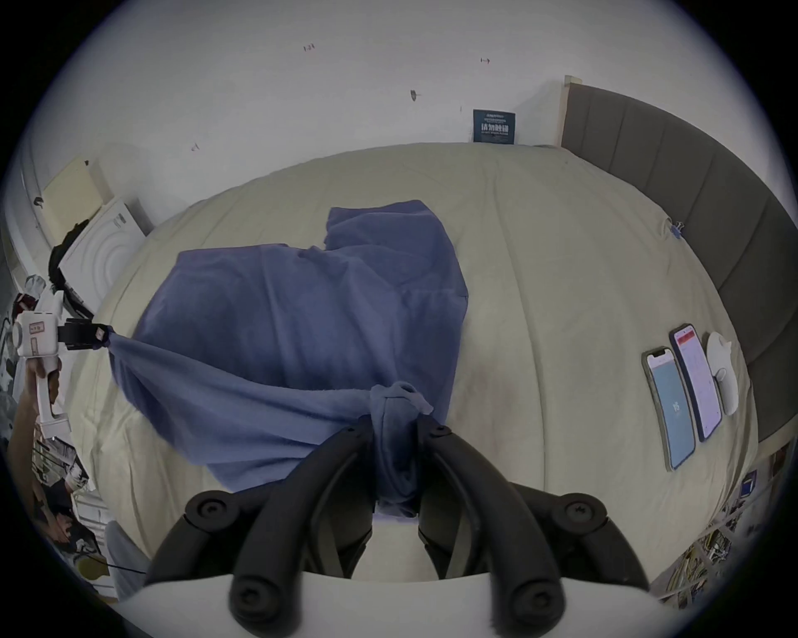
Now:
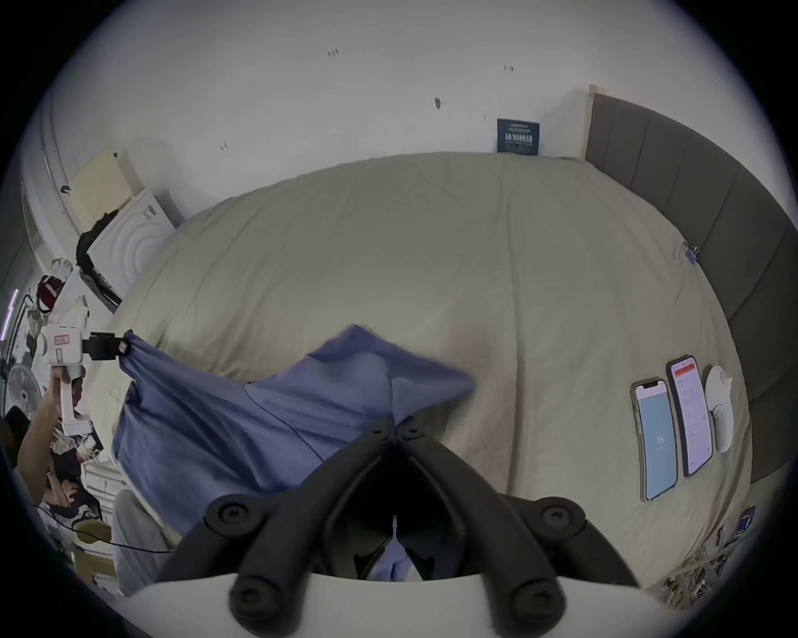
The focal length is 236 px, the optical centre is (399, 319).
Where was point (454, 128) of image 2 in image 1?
[430, 120]
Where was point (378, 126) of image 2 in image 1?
[352, 119]
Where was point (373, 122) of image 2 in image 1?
[347, 116]
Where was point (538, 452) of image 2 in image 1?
[565, 431]
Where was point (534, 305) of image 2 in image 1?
[536, 282]
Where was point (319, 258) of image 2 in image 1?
[301, 248]
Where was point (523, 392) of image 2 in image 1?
[540, 370]
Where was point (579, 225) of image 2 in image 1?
[566, 206]
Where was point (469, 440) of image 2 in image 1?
[493, 427]
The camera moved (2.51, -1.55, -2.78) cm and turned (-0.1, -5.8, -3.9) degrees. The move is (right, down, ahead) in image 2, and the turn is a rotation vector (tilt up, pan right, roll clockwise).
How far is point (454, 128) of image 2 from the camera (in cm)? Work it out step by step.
In image 1: (430, 120)
Lens distortion: too large to triangulate
Depth ≈ 67.8 cm
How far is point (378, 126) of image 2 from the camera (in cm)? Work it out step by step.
In image 1: (352, 119)
Lens distortion: too large to triangulate
Depth ≈ 69.3 cm
